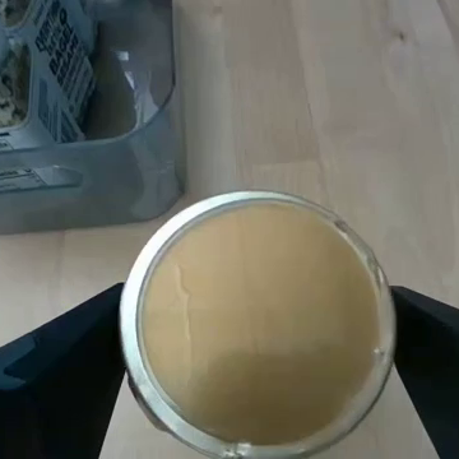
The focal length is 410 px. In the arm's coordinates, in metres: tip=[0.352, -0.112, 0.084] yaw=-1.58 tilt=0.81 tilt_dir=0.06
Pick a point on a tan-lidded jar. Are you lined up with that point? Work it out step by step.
Tan-lidded jar: at (256, 310)
Going straight down, the gripper lands at: (249, 306)
Gap right in the image ≈ 0.001 m
Gap up in the image ≈ -0.007 m
Image right, in the arm's axes = (cos(yaw), sin(yaw)) = (cos(-1.58), sin(-1.58)) = (-0.009, -1.000)
Image up, in the arm's axes = (-sin(yaw), cos(yaw)) = (1.000, -0.009)
Move = gap right × image right + gap up × image up = 0.001 × (-0.009, -1.000) + (-0.007) × (1.000, -0.009) = (-0.007, -0.001) m
Target = tip + move = (0.352, -0.112) + (-0.007, -0.001) = (0.345, -0.113) m
Length of the move = √((-0.007)² + (-0.001)²) = 0.007 m
Lined up (within 0.02 m)? 0.007 < 0.02, so yes
